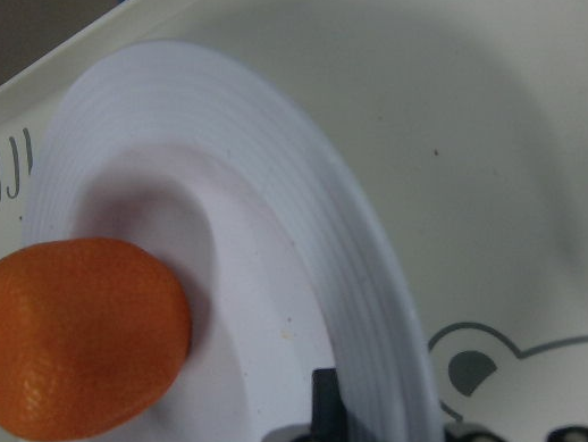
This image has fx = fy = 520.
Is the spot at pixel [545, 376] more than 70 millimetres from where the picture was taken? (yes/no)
Yes.

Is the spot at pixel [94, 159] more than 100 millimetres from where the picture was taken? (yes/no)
Yes.

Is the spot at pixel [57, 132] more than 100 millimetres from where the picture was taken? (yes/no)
Yes.

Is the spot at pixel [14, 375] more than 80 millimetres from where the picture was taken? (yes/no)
Yes.

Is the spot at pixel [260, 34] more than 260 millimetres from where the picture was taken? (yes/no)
No.

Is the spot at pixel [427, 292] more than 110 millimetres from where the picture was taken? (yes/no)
Yes.

